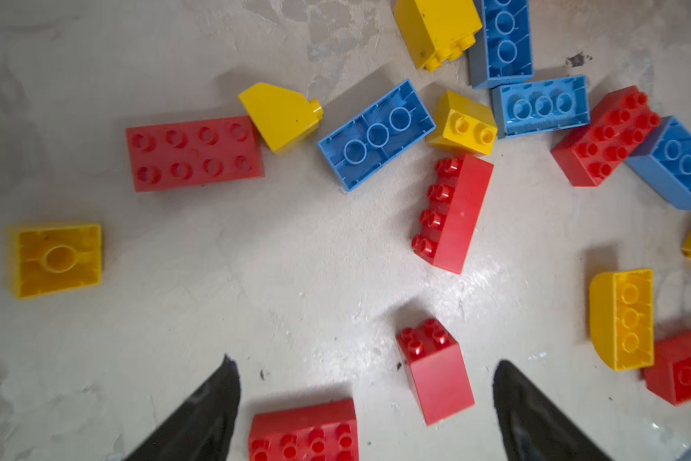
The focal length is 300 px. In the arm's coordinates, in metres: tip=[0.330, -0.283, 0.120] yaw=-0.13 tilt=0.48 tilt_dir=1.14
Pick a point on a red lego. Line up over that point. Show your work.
Red lego: pixel (197, 151)
Where the gripper would land: (339, 281)
Offset right in the image ≈ -0.076 m
Offset up in the image ≈ 0.075 m
Image right, in the arm's axes = (cos(yaw), sin(yaw)) = (cos(-0.13), sin(-0.13)) = (0.992, -0.130)
Image up, in the arm's axes = (-sin(yaw), cos(yaw)) = (0.130, 0.992)
Move = offset right × image right + offset up × image up = -0.076 × (0.992, -0.130) + 0.075 × (0.130, 0.992) = (-0.066, 0.084) m
Goal = tip + move = (0.330, -0.283) + (-0.066, 0.084) = (0.264, -0.199) m
Distance to move = √((-0.066)² + 0.084²) = 0.107 m
Lined up before moving (within 0.02 m)? 0.107 ≥ 0.02, so no
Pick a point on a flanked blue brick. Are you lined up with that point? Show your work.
Flanked blue brick: pixel (674, 161)
Where the gripper would land: (339, 281)
Offset right in the image ≈ 0.239 m
Offset up in the image ≈ 0.073 m
Image right, in the arm's axes = (cos(yaw), sin(yaw)) = (cos(-0.13), sin(-0.13)) = (0.992, -0.130)
Image up, in the arm's axes = (-sin(yaw), cos(yaw)) = (0.130, 0.992)
Move = offset right × image right + offset up × image up = 0.239 × (0.992, -0.130) + 0.073 × (0.130, 0.992) = (0.247, 0.041) m
Goal = tip + move = (0.330, -0.283) + (0.247, 0.041) = (0.577, -0.242) m
Distance to move = √(0.247² + 0.041²) = 0.250 m
Lined up (within 0.02 m)? 0.250 ≥ 0.02, so no
